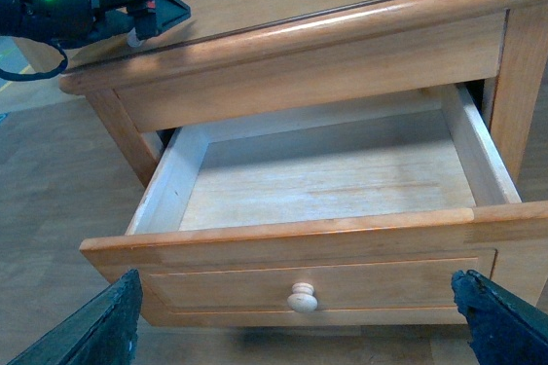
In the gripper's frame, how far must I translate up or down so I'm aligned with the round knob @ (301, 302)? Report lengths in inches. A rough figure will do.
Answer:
Go 7 in down.
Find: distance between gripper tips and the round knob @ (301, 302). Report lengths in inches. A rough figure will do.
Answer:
approx 9 in
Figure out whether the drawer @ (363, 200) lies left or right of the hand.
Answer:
That's right.
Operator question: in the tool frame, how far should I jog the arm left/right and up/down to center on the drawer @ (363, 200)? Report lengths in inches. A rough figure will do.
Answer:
Move the gripper 4 in right and 6 in down.
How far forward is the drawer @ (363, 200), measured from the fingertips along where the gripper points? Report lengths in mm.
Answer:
294 mm in the pointing direction.
